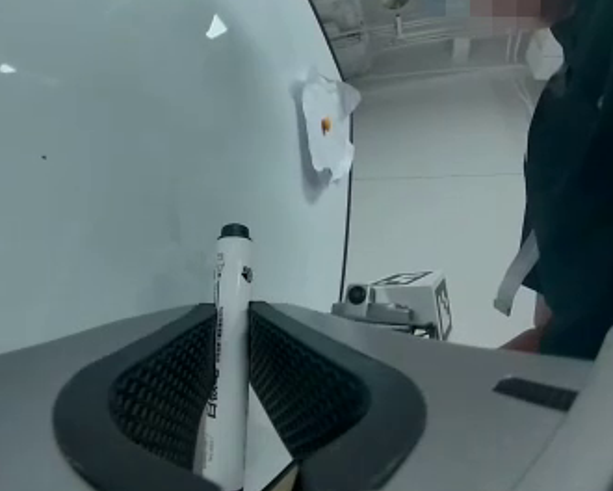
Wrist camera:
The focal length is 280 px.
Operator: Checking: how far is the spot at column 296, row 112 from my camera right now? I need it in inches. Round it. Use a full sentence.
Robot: From the viewpoint of this photo, the spot at column 296, row 112 is 15 in away.
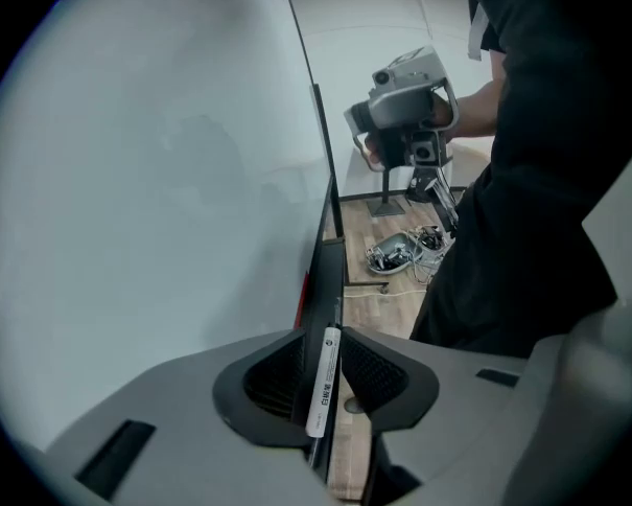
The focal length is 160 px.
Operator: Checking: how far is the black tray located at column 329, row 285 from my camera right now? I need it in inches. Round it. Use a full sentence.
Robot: From the viewpoint of this photo, the black tray located at column 329, row 285 is 8 in away.
